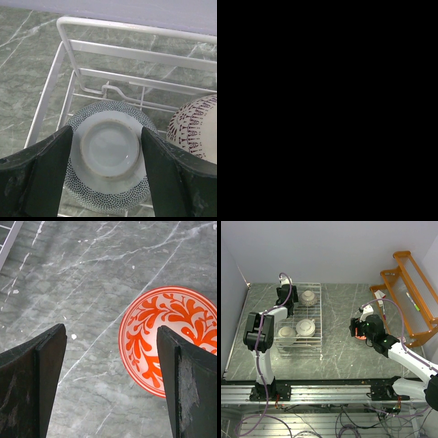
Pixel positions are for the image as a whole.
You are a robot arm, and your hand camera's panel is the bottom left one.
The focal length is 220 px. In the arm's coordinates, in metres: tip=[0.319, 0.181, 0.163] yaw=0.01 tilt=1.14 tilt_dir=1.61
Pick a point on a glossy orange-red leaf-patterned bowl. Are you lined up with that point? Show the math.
Glossy orange-red leaf-patterned bowl: pixel (176, 321)
Going straight down, the gripper lands at: (121, 338)
Offset right in the picture ≈ 0.065 m
Offset up in the picture ≈ 0.024 m
Picture right, in the arm's axes = (cos(yaw), sin(yaw)) = (cos(0.01), sin(0.01)) = (1.000, 0.010)
Picture up, in the arm's axes = (-sin(yaw), cos(yaw)) = (-0.010, 1.000)
Move = offset right · picture right + offset up · picture up = 0.065 · (1.000, 0.010) + 0.024 · (-0.010, 1.000) = (0.065, 0.025) m
Goal = tip + move = (0.319, 0.181) + (0.065, 0.025) = (0.384, 0.206) m
Distance to move = √(0.065² + 0.025²) = 0.070 m
Lined up (within 0.02 m)? 0.070 ≥ 0.02, so no
